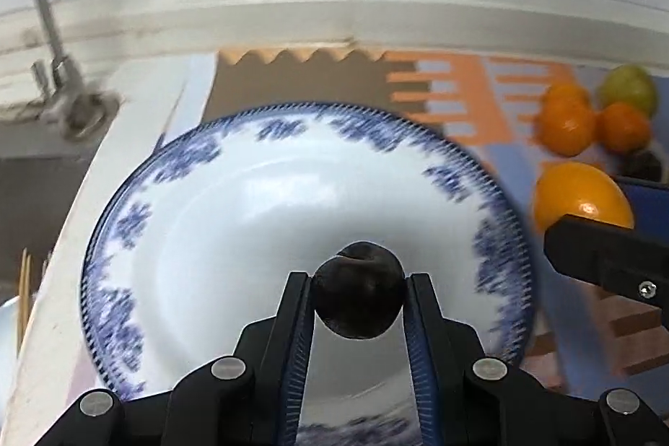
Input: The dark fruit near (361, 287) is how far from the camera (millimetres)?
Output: 114 mm.
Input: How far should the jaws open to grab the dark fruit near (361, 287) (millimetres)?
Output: 26 mm.
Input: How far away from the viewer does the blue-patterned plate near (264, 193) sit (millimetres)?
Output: 237 mm.
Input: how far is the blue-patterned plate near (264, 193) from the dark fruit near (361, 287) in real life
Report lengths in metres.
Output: 0.134 m.
